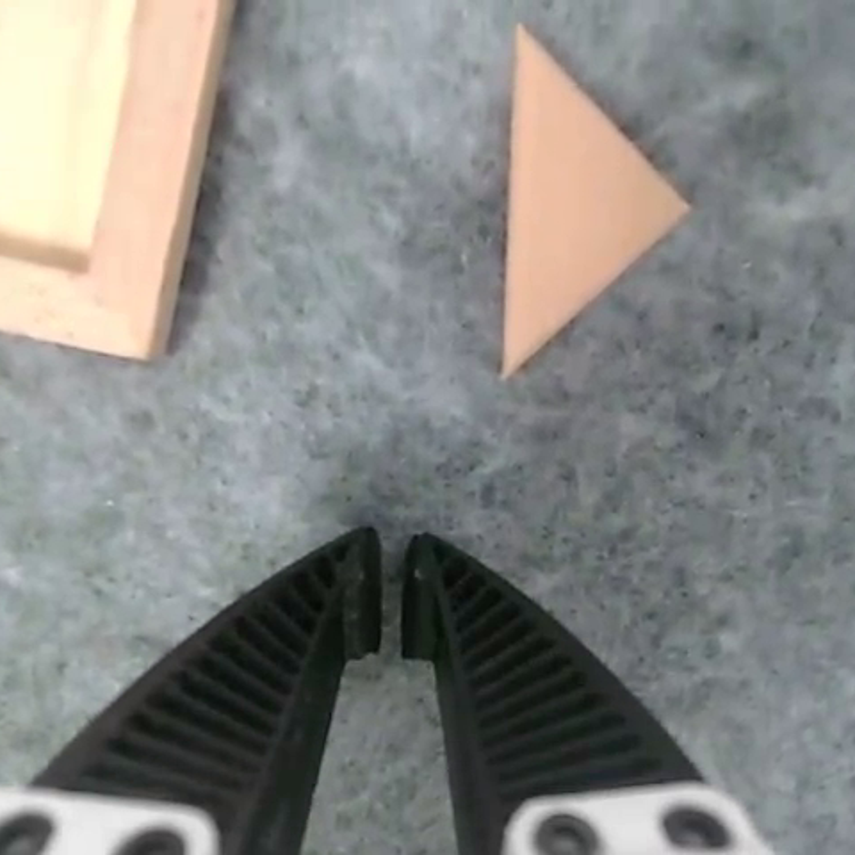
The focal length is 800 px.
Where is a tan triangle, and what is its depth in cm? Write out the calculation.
Position in the image: (569, 198)
Edge pixels: (509, 201), (689, 208)
Size in pixels = √((689 − 509)² + (208 − 201)²) = 180 px
Physical size ≈ 2.5 cm
Depth = focal length × physical size ÷ size in pixels = 800 × 2.5 ÷ 180 = 11.1 cm
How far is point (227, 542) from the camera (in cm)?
12.1
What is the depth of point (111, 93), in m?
0.110
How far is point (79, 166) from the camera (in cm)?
11.1
